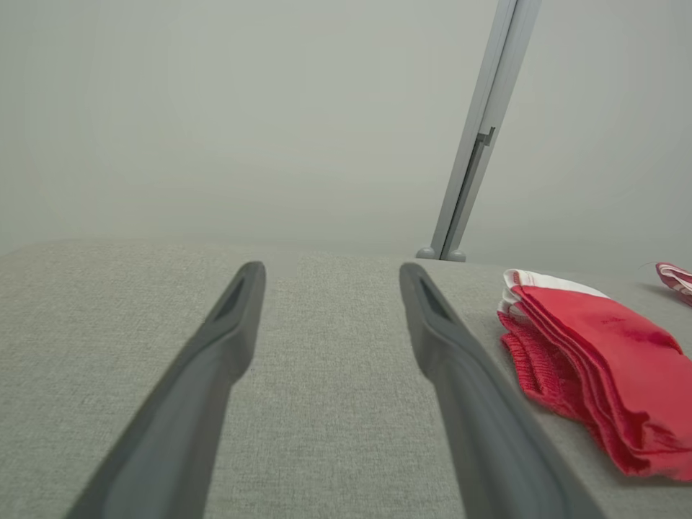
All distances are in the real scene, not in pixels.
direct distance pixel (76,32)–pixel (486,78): 0.700 meters.
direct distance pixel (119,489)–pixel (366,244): 0.722 meters.
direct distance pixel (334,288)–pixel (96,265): 0.253 meters.
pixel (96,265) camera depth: 0.366 meters.
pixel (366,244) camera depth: 0.764 meters.
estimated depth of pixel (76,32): 0.549 meters.
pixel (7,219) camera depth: 0.710 meters.
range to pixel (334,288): 0.368 meters.
